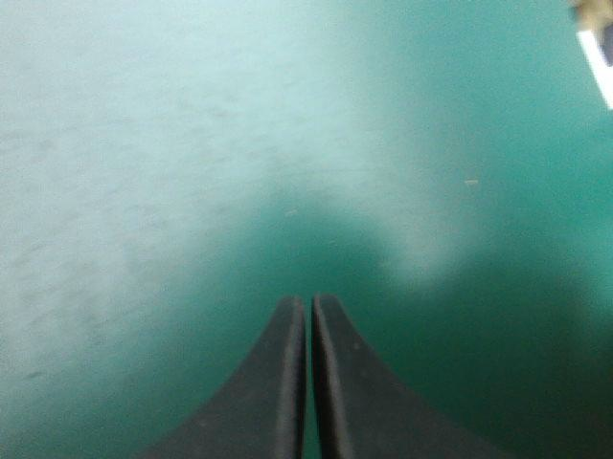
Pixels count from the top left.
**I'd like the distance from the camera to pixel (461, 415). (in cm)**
30.9 centimeters.

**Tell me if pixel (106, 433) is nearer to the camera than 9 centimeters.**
Nope.

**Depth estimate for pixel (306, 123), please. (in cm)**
31.7 centimeters.

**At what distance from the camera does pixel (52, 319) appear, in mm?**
191 millimeters.

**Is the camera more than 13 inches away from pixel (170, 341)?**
Nope.

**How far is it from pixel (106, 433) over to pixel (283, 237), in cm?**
13.0 centimeters.

